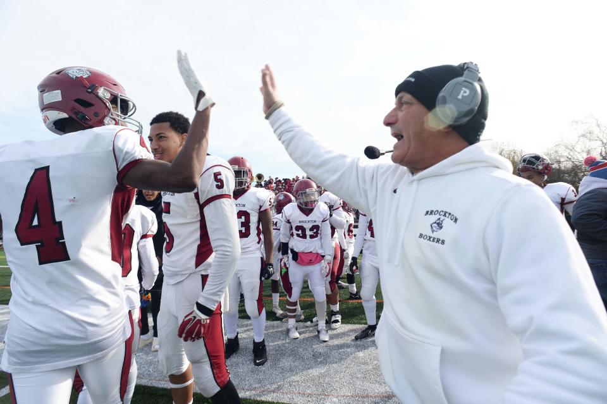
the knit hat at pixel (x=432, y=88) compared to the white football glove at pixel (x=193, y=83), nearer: The knit hat.
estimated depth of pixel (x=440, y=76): 0.978m.
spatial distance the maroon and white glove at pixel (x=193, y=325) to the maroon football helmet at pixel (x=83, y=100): 0.884m.
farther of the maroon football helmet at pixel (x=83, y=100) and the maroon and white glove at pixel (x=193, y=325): The maroon and white glove.
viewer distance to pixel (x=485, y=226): 0.776m.
